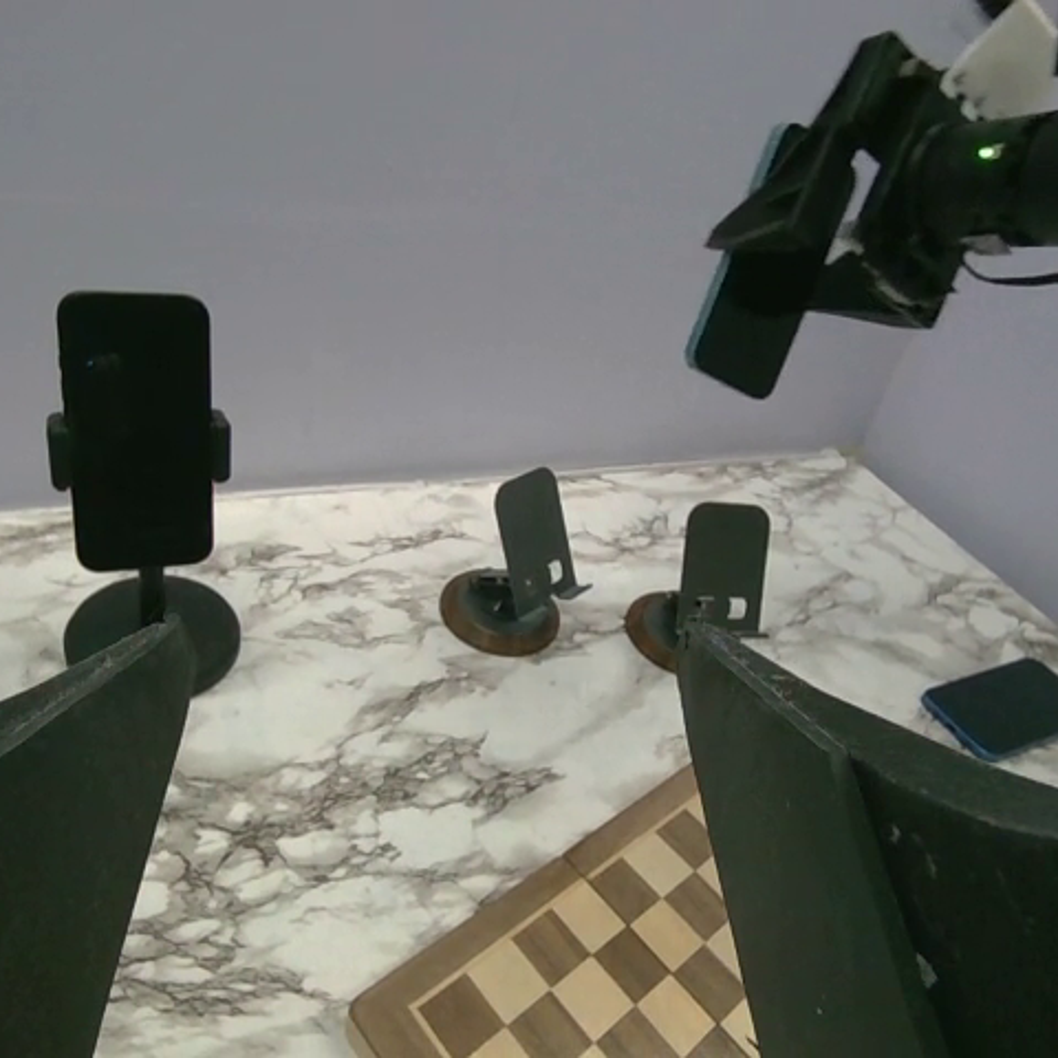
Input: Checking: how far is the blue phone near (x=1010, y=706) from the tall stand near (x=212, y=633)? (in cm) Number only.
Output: 61.9
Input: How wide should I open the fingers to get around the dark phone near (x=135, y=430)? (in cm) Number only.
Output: 6.7
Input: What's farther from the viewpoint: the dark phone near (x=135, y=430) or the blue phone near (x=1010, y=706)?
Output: blue phone
